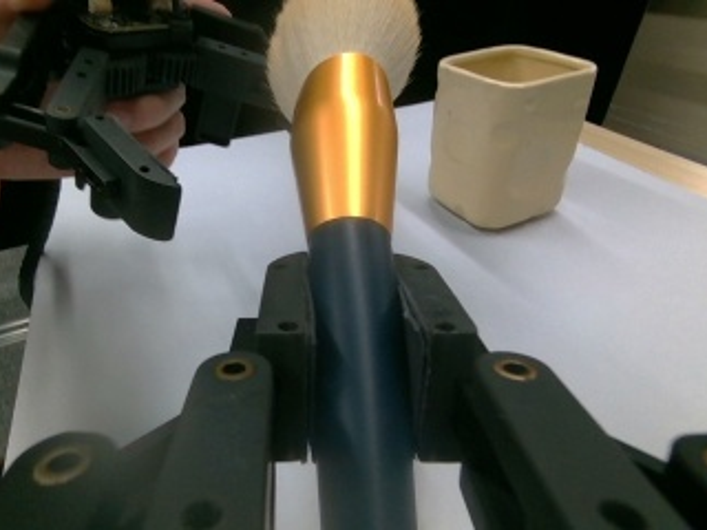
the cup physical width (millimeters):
97
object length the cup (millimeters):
137
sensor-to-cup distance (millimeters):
288
